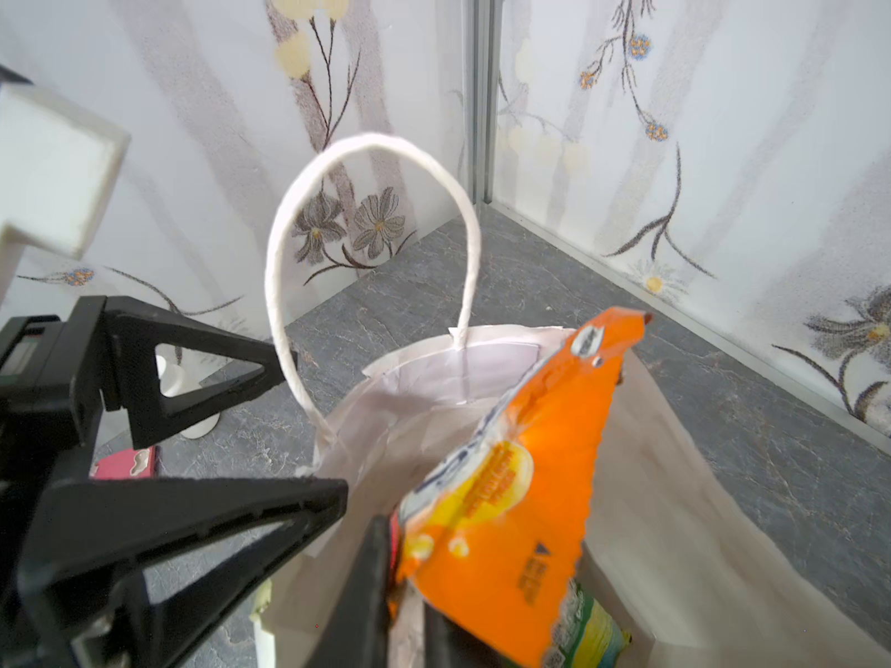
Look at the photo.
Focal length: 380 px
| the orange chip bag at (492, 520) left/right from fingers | Right: 0.018m. |
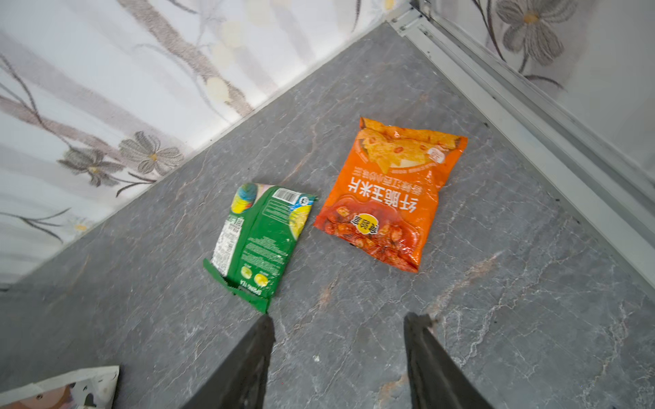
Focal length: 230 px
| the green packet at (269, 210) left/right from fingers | Left: 0.083m. |
